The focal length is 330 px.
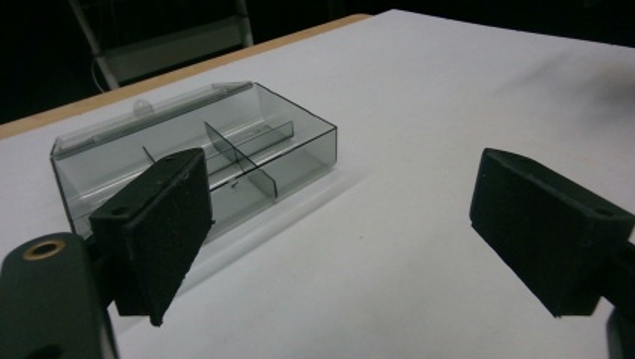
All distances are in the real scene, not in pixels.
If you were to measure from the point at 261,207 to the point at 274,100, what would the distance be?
0.367ft

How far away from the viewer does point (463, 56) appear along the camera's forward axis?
46.8 centimetres

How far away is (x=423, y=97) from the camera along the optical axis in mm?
375

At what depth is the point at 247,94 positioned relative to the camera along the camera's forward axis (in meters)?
0.32

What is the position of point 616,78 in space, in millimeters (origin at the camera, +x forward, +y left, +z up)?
(380, -354, 119)

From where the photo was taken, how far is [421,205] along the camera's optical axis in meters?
0.24

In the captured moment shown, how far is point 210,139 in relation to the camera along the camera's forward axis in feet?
1.05

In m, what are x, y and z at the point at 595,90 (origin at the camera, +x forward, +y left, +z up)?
(0.362, -0.314, 0.100)

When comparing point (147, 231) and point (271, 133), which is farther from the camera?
point (271, 133)

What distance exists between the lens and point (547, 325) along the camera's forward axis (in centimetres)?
16.6

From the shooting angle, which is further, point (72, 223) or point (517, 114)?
point (517, 114)

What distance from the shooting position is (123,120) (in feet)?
1.22

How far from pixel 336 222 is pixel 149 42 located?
1927 millimetres

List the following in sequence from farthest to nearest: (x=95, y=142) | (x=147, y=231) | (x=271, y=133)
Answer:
(x=271, y=133)
(x=95, y=142)
(x=147, y=231)

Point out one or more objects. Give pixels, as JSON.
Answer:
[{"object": "clear box", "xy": [232, 162]}]

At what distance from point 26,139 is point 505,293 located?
0.48 m

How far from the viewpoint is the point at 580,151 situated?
277mm

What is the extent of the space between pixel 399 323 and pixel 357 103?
259 mm
